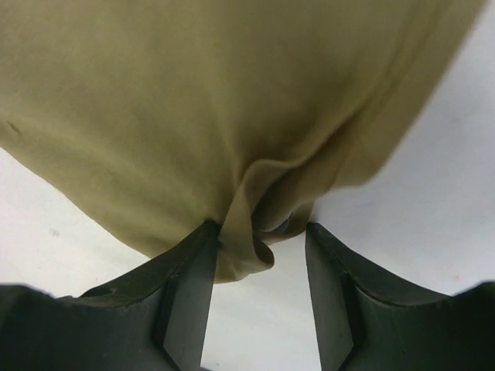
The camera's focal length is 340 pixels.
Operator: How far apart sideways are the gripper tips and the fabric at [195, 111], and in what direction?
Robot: Left by 2.0 centimetres
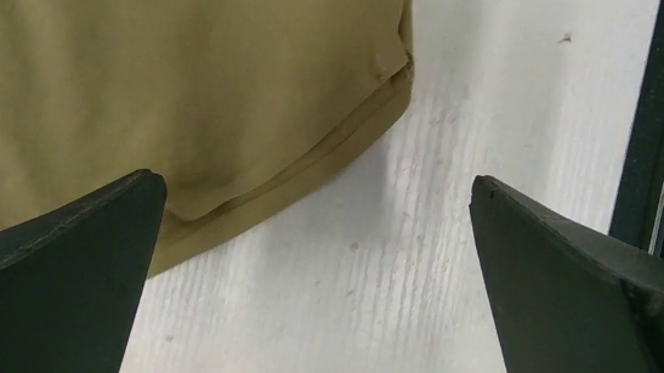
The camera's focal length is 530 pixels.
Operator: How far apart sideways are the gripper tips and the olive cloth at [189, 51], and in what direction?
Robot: Left by 5.1 centimetres
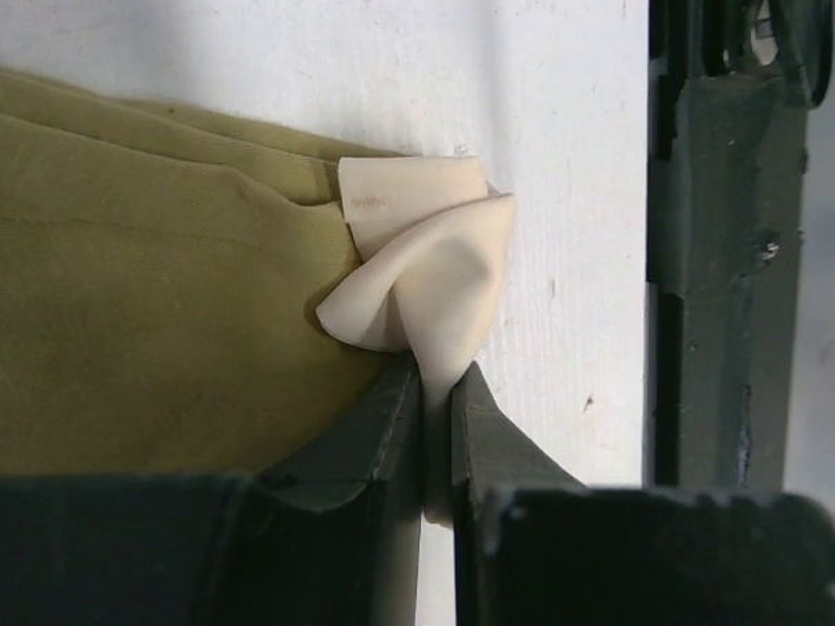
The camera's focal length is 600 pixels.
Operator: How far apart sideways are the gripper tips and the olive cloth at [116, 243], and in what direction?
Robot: Left by 5.2 centimetres
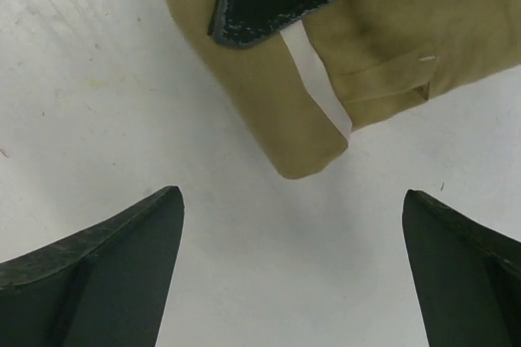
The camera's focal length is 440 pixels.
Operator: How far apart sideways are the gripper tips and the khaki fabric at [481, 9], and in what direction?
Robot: Right by 8.1 centimetres
